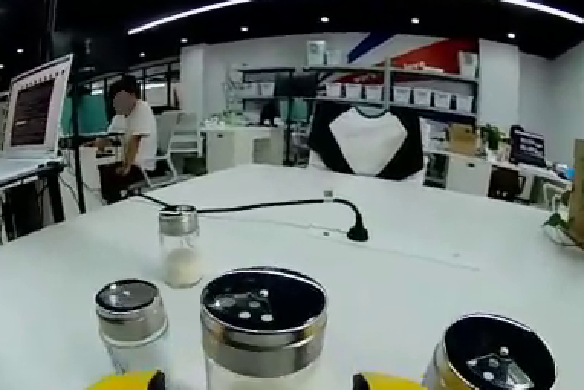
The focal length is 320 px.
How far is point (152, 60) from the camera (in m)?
5.66
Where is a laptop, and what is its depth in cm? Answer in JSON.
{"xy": [38, 92], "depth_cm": 60.8}
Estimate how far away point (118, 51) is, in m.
1.80
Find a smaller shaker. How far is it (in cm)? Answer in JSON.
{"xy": [133, 326], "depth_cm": 17.2}
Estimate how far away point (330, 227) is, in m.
0.56
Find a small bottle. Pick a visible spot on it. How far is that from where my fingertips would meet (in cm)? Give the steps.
Where the fingertips would meet: at (284, 361), depth ≈ 12.8 cm
Small bottle: at (178, 222), depth ≈ 33.8 cm
Ahead = object depth - fingertip depth = 33.8 - 12.8 = 21.0 cm
Right of the fingertips ≈ -9.6 cm
Down from the fingertips ≈ -6.4 cm
Total distance = √(ahead² + right² + down²) = √(21.0² + (-9.6)² + (-6.4)²) = 24.0 cm
